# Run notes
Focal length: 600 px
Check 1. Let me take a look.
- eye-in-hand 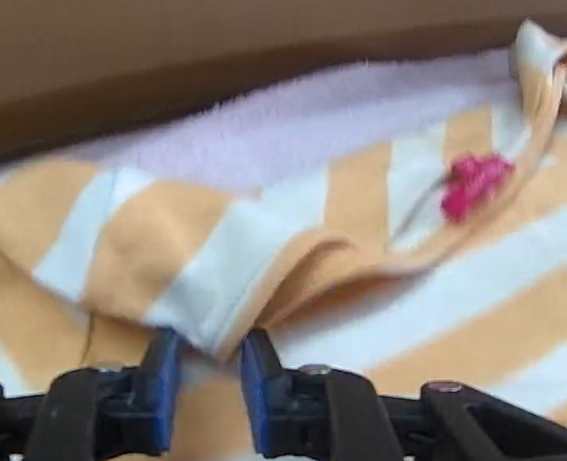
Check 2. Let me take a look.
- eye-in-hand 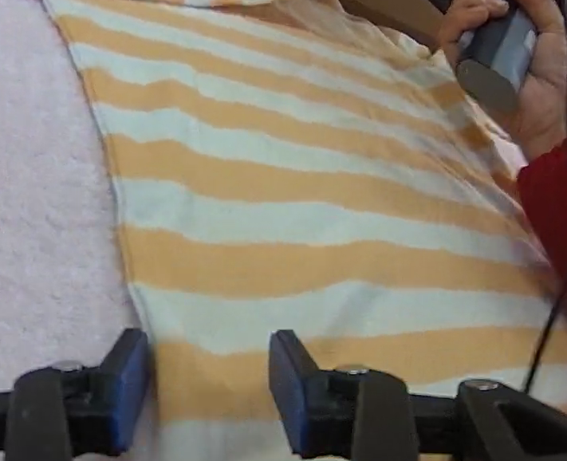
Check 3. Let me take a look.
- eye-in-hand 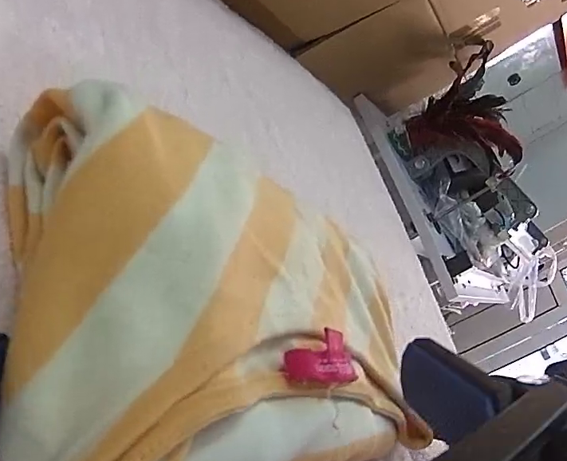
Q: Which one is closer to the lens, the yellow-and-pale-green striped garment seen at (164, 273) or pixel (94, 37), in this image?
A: The yellow-and-pale-green striped garment seen at (164, 273).
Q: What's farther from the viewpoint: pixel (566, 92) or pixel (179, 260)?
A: Pixel (566, 92).
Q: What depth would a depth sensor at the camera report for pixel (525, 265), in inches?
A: About 42.1 inches.
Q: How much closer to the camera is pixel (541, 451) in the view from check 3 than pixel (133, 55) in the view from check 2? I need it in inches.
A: 7.9 inches.
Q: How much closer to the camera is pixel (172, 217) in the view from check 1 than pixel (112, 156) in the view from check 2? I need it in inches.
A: 2.3 inches.
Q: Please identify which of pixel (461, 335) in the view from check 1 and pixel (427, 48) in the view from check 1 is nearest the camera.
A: Pixel (461, 335) in the view from check 1.
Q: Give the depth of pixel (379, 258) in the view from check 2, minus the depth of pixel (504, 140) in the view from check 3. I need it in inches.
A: -17.8 inches.
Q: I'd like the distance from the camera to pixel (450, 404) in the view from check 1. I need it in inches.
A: About 3.7 inches.
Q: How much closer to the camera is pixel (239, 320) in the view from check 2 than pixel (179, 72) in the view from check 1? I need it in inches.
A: 2.2 inches.
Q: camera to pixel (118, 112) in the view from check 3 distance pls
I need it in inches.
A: About 6.0 inches.
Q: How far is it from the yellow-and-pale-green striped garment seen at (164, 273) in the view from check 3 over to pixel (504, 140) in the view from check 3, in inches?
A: About 26.2 inches.
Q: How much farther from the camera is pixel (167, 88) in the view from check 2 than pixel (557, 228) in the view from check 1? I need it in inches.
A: 1.9 inches.
